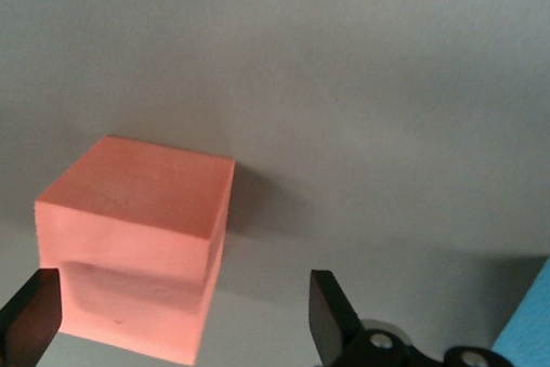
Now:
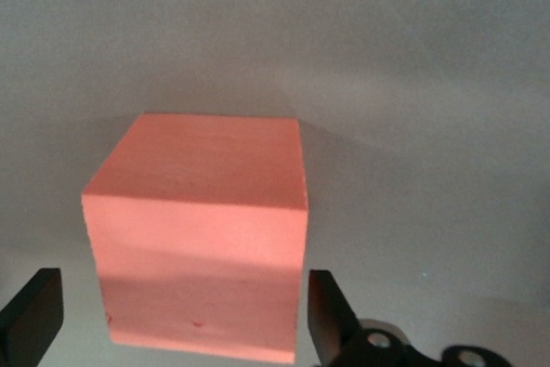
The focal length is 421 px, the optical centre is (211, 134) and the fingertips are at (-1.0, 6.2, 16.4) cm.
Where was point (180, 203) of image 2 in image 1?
[113, 219]
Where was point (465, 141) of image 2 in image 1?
[371, 199]
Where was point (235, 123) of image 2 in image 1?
[181, 156]
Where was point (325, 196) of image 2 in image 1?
[253, 229]
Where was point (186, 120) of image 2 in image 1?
[140, 148]
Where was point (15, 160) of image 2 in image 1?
out of view
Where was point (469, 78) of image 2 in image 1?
[377, 149]
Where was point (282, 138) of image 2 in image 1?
[215, 175]
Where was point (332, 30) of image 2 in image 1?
[270, 92]
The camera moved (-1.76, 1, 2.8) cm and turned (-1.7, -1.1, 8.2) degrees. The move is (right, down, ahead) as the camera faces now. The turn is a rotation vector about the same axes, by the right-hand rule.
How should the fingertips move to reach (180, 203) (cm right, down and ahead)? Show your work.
In image 1: (113, 219)
Lens distortion: small
With the camera's turn undone = (113, 219) rotated by (1.7, 1.1, -8.2) degrees = (134, 218)
Disparity in x = 134 - 180 = -46 px
Pixels from centre = 134 - 211 = -77 px
Depth = (focal length × move right - pixels from centre × move ahead) / disparity = (421 × (-1.76) - (-77) × 2.8) / (-46) = (-740.96 - (-215.6)) / (-46) = -525.36 / (-46) = 11.4 cm
Right of the camera = (x - centre x) × depth / focal length = (180 - 211) × 11.4 / 421 = -0.8 cm
Down from the camera = (y - centre y) × depth / focal length = (203 - 134) × 11.4 / 421 = 1.9 cm
Offset = (right, down, depth) - fingertips = (-0.8, 1.9, 11.4) - (-1.0, 6.2, 16.4) = (0.2, -4.3, -5.0) cm
If I closed now, would that point be between the fingertips? no
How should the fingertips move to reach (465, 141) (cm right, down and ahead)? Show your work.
In image 1: (371, 199)
Lens distortion: small
With the camera's turn undone = (371, 199) rotated by (1.7, 1.1, -8.2) degrees = (387, 163)
Disparity in x = 387 - 465 = -78 px
Pixels from centre = 387 - 211 = 176 px
Depth = (focal length × move right - pixels from centre × move ahead) / disparity = (421 × (-1.76) - 176 × 2.8) / (-78) = (-740.96 - 492.8) / (-78) = -1233.76 / (-78) = 15.8 cm
Right of the camera = (x - centre x) × depth / focal length = (465 - 211) × 15.8 / 421 = 9.5 cm
Down from the camera = (y - centre y) × depth / focal length = (141 - 134) × 15.8 / 421 = 0.3 cm
Offset = (right, down, depth) - fingertips = (9.5, 0.3, 15.8) - (-1.0, 6.2, 16.4) = (10.5, -5.9, -0.6) cm
If I closed now, would that point be between the fingertips? no
